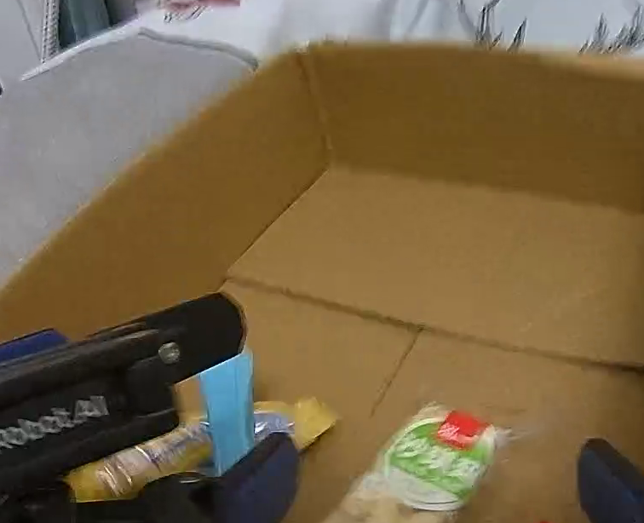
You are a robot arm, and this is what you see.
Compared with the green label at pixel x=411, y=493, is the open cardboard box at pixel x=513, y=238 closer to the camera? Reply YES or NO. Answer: NO
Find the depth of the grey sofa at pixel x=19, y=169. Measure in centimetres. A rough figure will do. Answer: About 33 cm
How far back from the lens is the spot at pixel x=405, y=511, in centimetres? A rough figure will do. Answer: About 21 cm
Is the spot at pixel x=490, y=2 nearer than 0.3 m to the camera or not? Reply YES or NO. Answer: NO
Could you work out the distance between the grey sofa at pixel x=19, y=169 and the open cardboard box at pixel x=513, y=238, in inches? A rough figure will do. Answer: About 12 in
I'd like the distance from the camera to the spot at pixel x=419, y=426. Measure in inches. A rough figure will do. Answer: About 10 in
